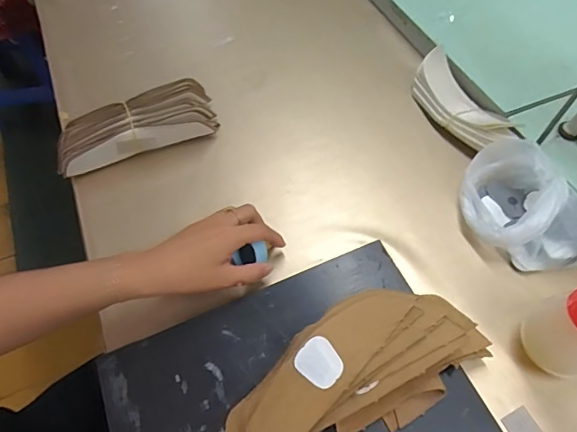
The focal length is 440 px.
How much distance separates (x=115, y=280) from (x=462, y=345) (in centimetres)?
30.5

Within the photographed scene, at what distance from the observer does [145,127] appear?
1.734ft

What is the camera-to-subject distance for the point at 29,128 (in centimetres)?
155.2

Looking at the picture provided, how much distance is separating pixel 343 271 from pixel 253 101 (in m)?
0.302

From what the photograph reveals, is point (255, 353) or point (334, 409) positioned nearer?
point (334, 409)

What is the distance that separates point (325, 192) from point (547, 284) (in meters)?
0.262

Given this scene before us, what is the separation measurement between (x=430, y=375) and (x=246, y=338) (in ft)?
0.554

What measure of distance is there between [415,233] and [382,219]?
0.042 metres

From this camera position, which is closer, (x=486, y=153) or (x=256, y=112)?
(x=486, y=153)

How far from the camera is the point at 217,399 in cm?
39.3

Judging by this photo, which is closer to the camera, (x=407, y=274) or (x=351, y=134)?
(x=407, y=274)

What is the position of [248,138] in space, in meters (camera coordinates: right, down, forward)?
(-0.053, -0.104, 0.588)

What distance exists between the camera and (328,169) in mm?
556

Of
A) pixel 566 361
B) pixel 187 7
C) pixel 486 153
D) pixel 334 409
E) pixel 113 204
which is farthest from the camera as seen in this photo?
pixel 187 7

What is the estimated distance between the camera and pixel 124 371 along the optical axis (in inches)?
16.03

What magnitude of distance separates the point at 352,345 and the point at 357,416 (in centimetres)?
6.2

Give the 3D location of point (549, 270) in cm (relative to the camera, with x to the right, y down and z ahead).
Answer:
(28.3, 5.9, 47.1)

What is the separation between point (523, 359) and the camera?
432 millimetres

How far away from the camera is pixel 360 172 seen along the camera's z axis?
56.1 cm

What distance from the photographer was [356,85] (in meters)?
0.663

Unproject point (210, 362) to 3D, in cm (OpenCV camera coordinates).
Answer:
(-7.2, 13.4, 40.9)

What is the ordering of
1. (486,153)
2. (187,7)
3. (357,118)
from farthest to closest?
(187,7)
(357,118)
(486,153)

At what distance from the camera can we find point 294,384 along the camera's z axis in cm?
37.0
